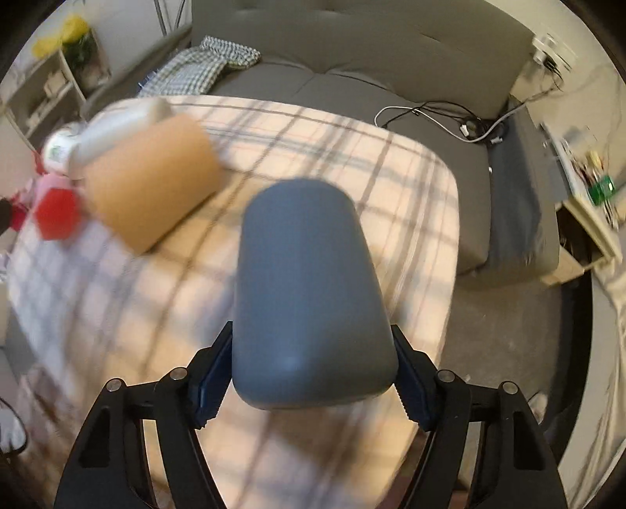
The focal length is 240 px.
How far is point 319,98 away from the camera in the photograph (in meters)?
0.53

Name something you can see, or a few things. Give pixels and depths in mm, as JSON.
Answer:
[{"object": "blue cup", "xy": [309, 282], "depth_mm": 85}]

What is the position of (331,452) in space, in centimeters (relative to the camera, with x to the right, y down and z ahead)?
(1.3, 13.1, 12.9)

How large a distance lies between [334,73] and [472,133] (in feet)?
1.51

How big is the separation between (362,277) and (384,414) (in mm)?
114

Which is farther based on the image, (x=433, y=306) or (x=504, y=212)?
(x=504, y=212)

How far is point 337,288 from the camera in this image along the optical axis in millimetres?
87

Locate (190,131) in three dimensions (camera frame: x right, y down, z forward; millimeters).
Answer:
(-82, -88, 129)

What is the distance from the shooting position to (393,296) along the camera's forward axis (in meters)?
0.17

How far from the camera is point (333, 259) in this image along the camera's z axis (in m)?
0.09

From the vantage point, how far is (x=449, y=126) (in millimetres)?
532

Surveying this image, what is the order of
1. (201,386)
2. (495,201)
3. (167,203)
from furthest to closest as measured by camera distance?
(495,201), (167,203), (201,386)

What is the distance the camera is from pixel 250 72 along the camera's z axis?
0.58 m

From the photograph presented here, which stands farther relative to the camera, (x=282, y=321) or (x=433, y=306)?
(x=433, y=306)

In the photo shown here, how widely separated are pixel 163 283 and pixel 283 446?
150 mm

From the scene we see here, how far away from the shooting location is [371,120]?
1.678 ft

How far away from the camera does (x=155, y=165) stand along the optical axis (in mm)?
118

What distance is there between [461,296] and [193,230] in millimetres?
788
